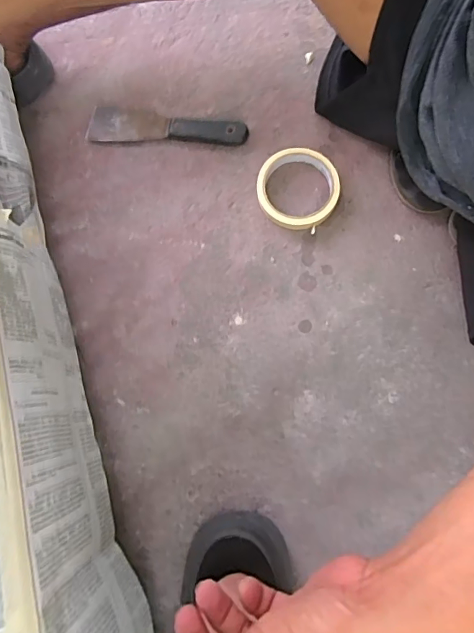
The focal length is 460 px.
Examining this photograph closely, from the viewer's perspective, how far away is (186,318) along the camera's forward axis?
19.81 inches

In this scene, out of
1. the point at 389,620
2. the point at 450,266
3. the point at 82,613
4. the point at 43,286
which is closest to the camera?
the point at 389,620

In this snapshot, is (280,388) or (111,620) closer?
(111,620)

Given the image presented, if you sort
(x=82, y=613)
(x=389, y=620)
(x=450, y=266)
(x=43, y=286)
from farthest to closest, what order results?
1. (x=450, y=266)
2. (x=43, y=286)
3. (x=82, y=613)
4. (x=389, y=620)

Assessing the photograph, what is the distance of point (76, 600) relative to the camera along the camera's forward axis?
1.166 feet

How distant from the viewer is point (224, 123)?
1.674 feet

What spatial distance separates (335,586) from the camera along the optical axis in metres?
0.30

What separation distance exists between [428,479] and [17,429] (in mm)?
354

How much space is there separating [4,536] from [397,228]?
423mm

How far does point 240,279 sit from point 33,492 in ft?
0.86

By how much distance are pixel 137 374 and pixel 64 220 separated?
19.9cm

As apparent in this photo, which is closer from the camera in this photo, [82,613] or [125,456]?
[82,613]

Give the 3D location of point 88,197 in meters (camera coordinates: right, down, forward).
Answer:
(-0.178, -0.149, 0.530)

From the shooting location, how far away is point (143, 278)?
509 mm

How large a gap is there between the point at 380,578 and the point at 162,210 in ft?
1.26

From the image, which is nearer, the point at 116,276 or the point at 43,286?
the point at 43,286

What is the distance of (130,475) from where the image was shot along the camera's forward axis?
19.42 inches

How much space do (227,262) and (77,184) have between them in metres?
0.21

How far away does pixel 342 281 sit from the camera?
49.4cm

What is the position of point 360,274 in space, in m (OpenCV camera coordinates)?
(0.133, -0.054, 0.493)

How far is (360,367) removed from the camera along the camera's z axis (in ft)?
1.58

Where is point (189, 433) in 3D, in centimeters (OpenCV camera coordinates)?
(-4.5, 10.0, 48.9)

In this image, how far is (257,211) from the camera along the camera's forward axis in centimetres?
51.1
